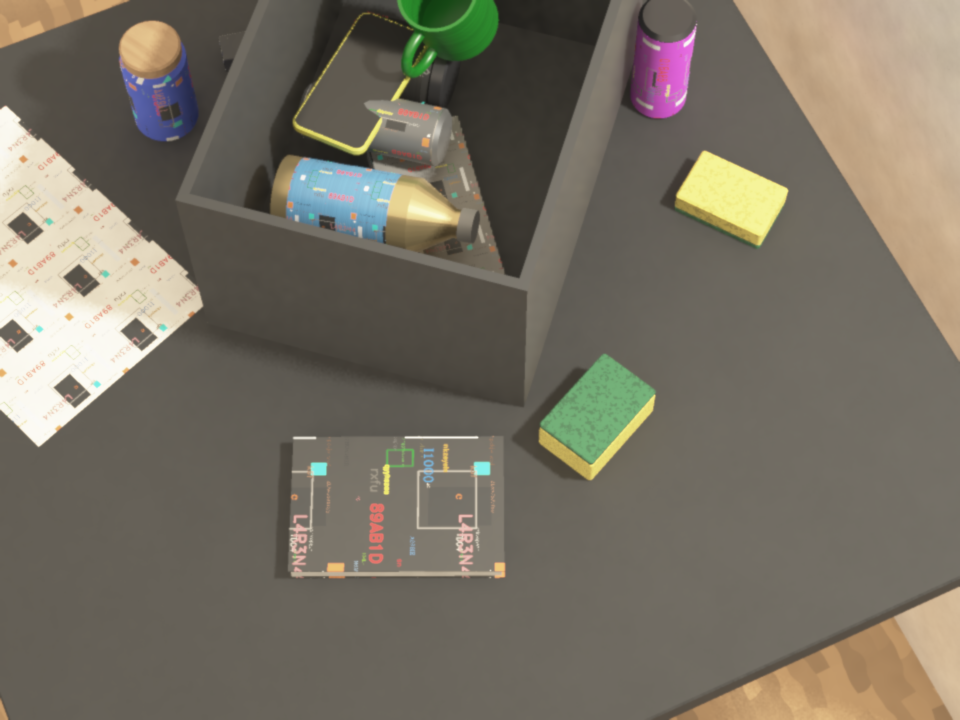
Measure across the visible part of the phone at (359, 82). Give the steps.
True size: about 6.7 cm
Endpoints: (328, 64), (388, 100)
Size in the image = sqrt((388 - 328)^2 + (100 - 64)^2) = 70 px
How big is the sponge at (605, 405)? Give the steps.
True size: about 9.7 cm
Endpoints: (560, 457), (633, 374)
Size in the image = sqrt((633 - 560)^2 + (457 - 374)^2) = 111 px
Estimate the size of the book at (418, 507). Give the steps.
True size: about 18.3 cm
Endpoints: (291, 507), (503, 507)
Size in the image = 503 - 291 = 212 px
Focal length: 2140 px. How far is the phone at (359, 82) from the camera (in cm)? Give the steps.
Depth = focal length * true size / size in the image = 2140 * 6.7 / 70 = 204.8 cm
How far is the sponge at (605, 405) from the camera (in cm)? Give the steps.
Depth = focal length * true size / size in the image = 2140 * 9.7 / 111 = 187.0 cm
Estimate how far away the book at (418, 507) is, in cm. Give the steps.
Depth = focal length * true size / size in the image = 2140 * 18.3 / 212 = 184.7 cm
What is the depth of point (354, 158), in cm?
202.5
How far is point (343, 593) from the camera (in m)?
1.83
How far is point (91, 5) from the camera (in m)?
3.05
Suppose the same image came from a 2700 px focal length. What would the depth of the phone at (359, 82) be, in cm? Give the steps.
Depth = focal length * true size / size in the image = 2700 * 6.7 / 70 = 258.4 cm
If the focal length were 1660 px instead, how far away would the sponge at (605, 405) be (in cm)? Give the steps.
Depth = focal length * true size / size in the image = 1660 * 9.7 / 111 = 145.1 cm
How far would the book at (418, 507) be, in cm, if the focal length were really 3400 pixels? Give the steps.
Depth = focal length * true size / size in the image = 3400 * 18.3 / 212 = 293.5 cm
